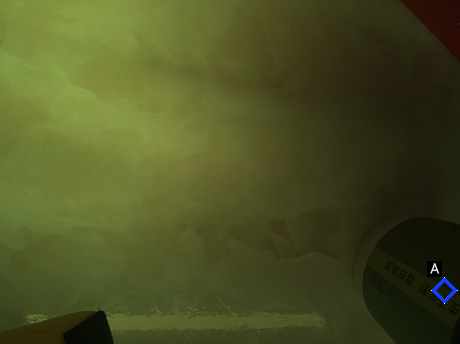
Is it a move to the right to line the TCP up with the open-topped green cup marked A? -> yes
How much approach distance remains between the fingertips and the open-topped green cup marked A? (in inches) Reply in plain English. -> Around 1.4 inches forward.
